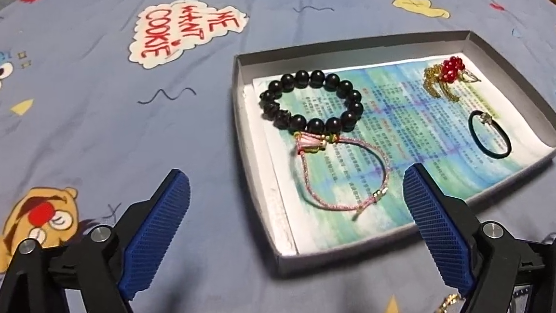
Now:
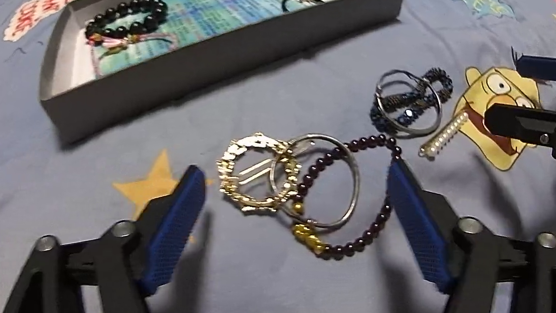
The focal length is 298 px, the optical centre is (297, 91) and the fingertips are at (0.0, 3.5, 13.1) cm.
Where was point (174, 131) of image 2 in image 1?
[400, 279]
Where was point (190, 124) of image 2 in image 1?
[413, 272]
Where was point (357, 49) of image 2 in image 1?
[528, 201]
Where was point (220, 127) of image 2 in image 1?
[437, 278]
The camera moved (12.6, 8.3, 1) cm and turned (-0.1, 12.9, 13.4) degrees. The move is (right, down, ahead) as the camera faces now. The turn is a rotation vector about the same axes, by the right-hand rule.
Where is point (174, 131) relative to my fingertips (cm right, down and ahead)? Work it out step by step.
Match in image 1: (400, 279)
Lens distortion: too large to triangulate
Depth by eye ≈ 15.8 cm
Right of the camera ≈ -7.0 cm
Down from the camera ≈ 2.3 cm
From the fingertips = (right, down, depth) - fingertips = (-7.0, 2.3, 15.8) - (0.0, 3.5, 13.1) = (-7.0, -1.2, 2.7) cm
If I closed now, would that point be between the fingertips? no
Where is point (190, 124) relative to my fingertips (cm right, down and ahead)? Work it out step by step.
Match in image 1: (413, 272)
Lens distortion: too large to triangulate
Depth by eye ≈ 16.3 cm
Right of the camera ≈ -6.2 cm
Down from the camera ≈ 1.9 cm
From the fingertips = (right, down, depth) - fingertips = (-6.2, 1.9, 16.3) - (0.0, 3.5, 13.1) = (-6.2, -1.6, 3.2) cm
If I closed now, would that point be between the fingertips? no
